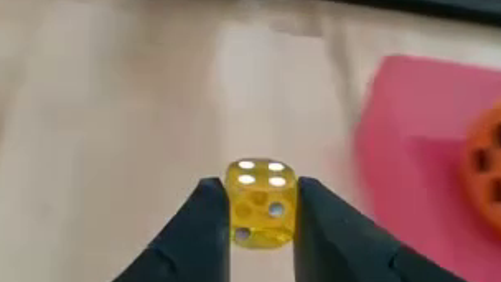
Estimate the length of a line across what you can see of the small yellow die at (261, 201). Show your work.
True size ~ 1.7 cm
Opposite edges: (261, 159), (261, 248)
Size in pixels = 248 - 159 = 89 px
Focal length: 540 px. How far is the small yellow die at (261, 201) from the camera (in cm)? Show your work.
Distance = focal length * true size / size in pixels = 540 * 1.7 / 89 = 10.3 cm
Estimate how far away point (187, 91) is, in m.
0.388
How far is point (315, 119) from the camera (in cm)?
39.6
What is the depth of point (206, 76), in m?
0.403
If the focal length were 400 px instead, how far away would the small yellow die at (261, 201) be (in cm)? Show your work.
Distance = focal length * true size / size in pixels = 400 * 1.7 / 89 = 7.6 cm
